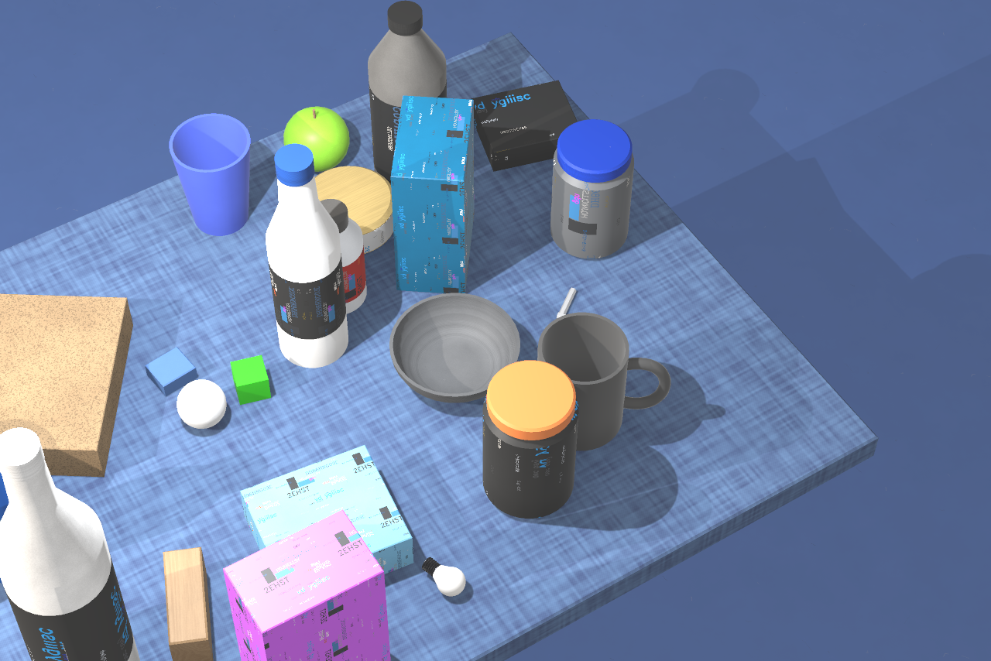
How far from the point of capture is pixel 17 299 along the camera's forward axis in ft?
5.437

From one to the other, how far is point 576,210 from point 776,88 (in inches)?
44.56

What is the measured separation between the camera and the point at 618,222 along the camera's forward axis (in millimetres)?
1708

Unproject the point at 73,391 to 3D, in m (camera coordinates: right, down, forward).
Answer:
(-0.348, 0.050, 1.598)

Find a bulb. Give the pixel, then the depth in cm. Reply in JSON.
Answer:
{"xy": [445, 577], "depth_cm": 151.2}

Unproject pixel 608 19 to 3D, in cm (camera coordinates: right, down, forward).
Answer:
(16.4, -45.4, 282.9)

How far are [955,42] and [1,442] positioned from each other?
1905mm

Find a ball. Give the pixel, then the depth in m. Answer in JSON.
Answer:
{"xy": [201, 404], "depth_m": 1.594}

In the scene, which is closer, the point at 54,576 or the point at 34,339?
the point at 54,576

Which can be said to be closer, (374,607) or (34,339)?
(374,607)

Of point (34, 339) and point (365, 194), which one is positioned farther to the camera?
point (365, 194)

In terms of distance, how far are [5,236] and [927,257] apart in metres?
1.217

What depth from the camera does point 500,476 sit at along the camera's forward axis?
1.531m

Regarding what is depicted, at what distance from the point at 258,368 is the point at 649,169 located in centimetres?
112.5

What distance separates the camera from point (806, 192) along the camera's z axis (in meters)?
2.622

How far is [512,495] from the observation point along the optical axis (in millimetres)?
1543

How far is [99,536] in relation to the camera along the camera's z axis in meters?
1.335

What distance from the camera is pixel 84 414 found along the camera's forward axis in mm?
1584

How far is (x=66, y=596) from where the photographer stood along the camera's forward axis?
1.328 m
